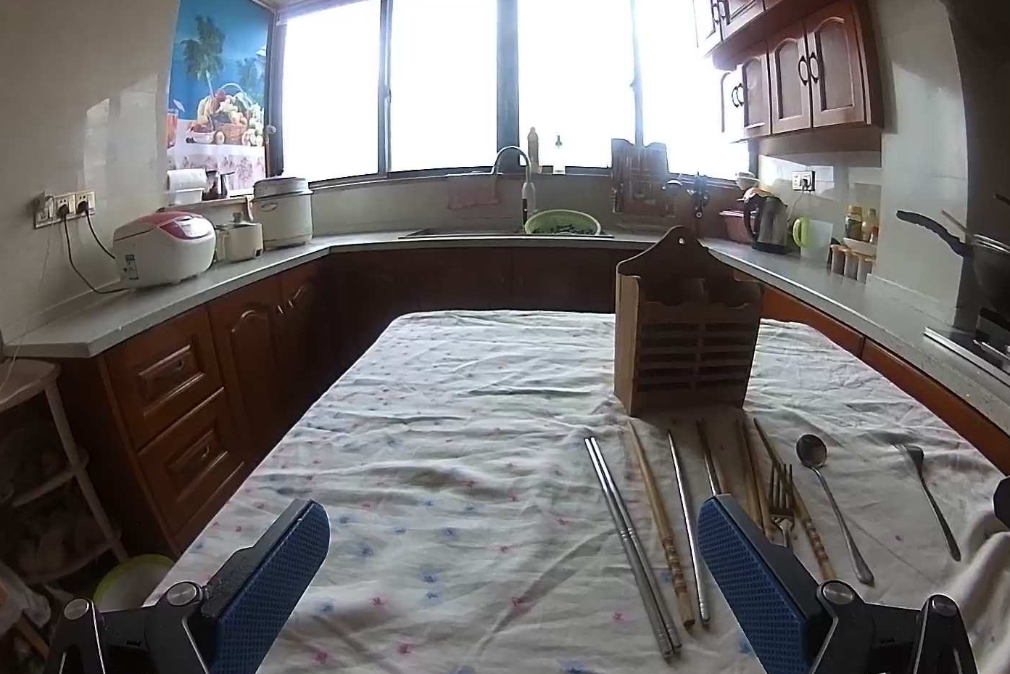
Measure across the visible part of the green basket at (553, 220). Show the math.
Physical size ≈ 30.2 cm
Edge pixels: (526, 222), (599, 222)
Size in the image = 599 - 526 = 73 px
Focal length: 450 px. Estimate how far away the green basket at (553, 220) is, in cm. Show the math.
Depth = focal length · physical size / size in the image = 450 · 30.2 / 73 = 186.2 cm
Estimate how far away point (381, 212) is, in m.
2.08
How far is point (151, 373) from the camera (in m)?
0.75
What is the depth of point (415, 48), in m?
1.91
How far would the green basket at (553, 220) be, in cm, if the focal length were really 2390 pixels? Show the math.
Depth = focal length · physical size / size in the image = 2390 · 30.2 / 73 = 988.7 cm
